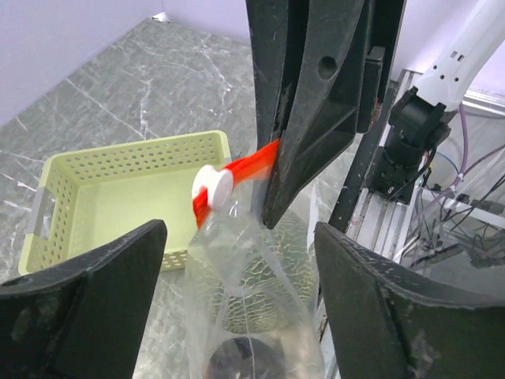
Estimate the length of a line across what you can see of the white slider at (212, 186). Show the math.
Physical span ≈ 1.5 cm
Edge pixels: (193, 180), (230, 193)
Apparent span = sqrt((230 - 193)^2 + (193 - 180)^2) = 39 px
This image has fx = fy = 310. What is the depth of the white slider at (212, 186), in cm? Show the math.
Distance from the camera = focal length * physical span / apparent span = 310 * 1.5 / 39 = 11.9 cm
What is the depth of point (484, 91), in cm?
70.1
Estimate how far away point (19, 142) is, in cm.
62.9
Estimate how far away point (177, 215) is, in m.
0.524
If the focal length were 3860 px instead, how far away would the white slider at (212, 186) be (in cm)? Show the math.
Distance from the camera = focal length * physical span / apparent span = 3860 * 1.5 / 39 = 148.5 cm
